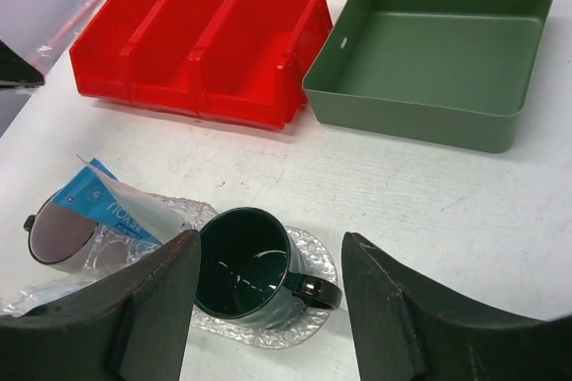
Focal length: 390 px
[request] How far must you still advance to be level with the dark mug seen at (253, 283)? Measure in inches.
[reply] about 3.6 inches
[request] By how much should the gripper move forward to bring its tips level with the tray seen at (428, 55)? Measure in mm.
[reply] about 317 millimeters
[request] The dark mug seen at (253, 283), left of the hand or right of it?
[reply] left
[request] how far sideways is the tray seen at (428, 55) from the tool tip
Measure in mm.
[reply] 173 millimeters to the right
